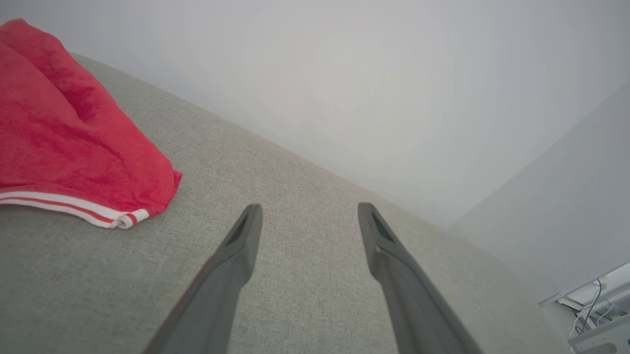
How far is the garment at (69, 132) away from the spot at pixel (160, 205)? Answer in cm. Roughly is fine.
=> 9 cm
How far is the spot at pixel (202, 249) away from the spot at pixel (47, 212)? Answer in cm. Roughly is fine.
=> 11 cm
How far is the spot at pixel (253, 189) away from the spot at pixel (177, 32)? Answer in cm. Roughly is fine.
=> 34 cm
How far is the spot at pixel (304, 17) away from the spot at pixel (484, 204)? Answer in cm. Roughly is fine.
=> 72 cm
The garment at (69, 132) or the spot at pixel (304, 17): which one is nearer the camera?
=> the garment at (69, 132)
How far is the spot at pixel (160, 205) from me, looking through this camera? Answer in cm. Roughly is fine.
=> 20 cm
